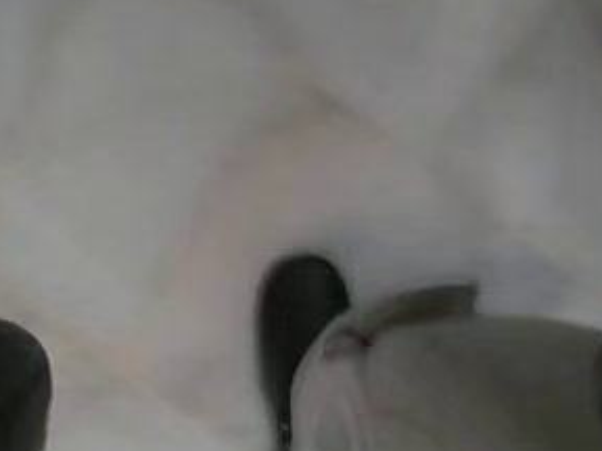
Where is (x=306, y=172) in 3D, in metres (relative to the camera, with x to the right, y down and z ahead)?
(0.003, -0.034, 0.571)

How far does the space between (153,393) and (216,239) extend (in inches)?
4.45

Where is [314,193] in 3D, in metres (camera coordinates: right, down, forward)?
(0.008, -0.021, 0.571)

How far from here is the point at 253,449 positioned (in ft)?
1.86

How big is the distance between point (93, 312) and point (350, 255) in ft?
0.58

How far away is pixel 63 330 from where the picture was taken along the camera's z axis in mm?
564

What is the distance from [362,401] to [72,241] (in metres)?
0.34

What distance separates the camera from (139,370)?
1.854ft

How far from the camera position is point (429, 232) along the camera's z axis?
57.3 cm

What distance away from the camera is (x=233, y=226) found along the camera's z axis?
0.57m

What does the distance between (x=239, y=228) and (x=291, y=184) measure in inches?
1.78

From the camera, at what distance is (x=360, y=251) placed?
0.57 m

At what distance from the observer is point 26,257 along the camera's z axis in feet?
1.85

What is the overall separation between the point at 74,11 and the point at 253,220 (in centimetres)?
18.0

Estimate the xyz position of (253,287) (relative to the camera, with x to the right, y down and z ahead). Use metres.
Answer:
(-0.032, 0.042, 0.568)

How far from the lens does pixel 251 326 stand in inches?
22.37

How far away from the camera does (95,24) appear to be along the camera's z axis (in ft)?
1.86

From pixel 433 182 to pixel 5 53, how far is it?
11.59 inches
